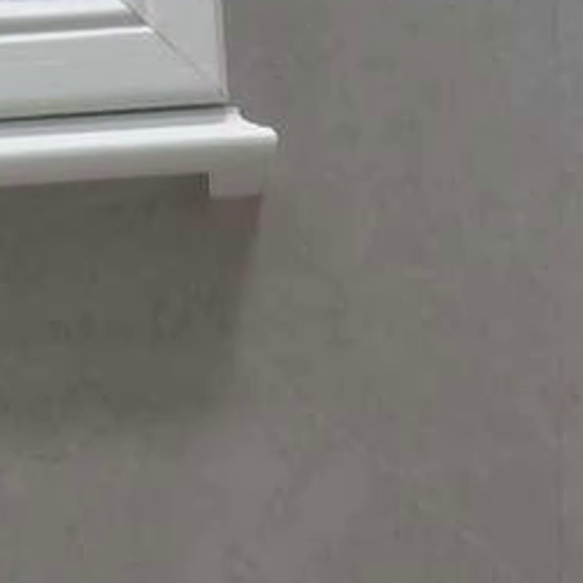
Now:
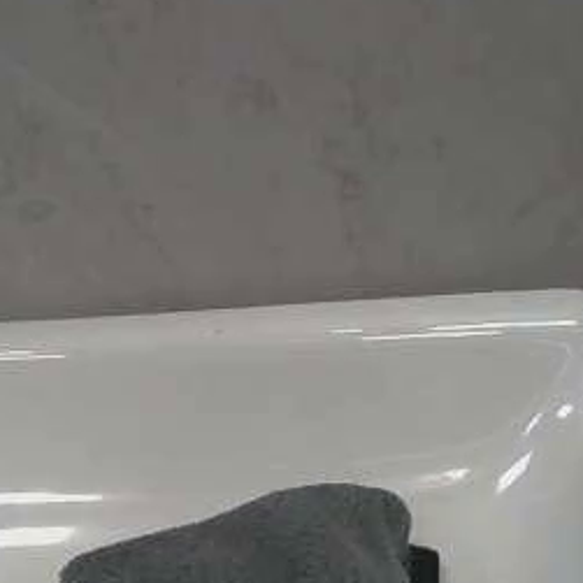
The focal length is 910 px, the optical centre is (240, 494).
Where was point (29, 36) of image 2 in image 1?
out of view
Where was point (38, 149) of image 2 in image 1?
out of view
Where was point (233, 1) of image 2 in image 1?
out of view
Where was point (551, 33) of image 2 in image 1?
out of view
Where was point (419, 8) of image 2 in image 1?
out of view
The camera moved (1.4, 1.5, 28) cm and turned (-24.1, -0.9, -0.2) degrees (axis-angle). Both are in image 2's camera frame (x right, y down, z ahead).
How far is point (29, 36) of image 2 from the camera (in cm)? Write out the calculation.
In image 1: out of view, so can't triangulate
Depth by eye ≈ 26.7 cm
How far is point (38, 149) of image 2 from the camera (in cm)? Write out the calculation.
In image 1: out of view, so can't triangulate
Depth by eye ≈ 28.6 cm
